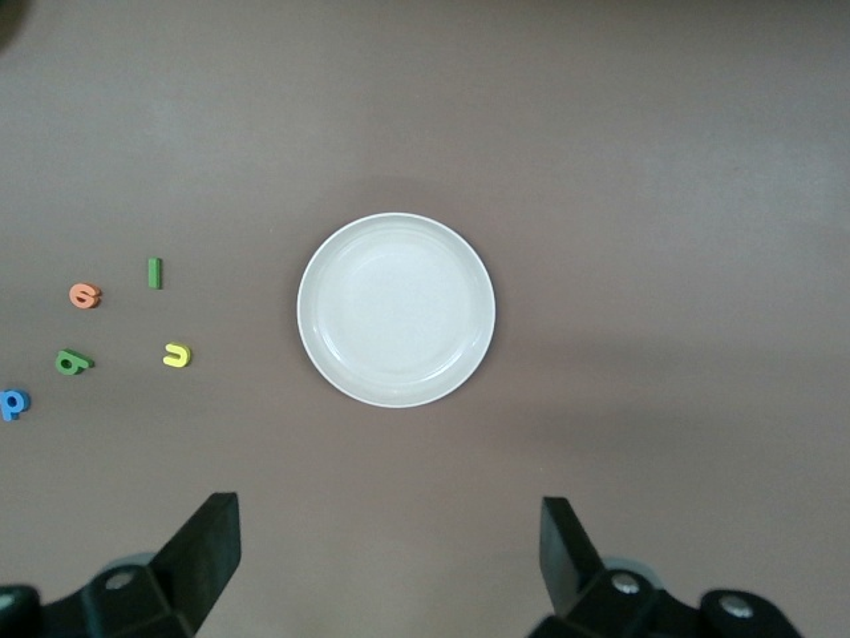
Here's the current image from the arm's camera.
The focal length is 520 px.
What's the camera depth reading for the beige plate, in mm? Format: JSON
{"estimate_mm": 535}
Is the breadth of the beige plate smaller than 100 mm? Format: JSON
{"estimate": false}
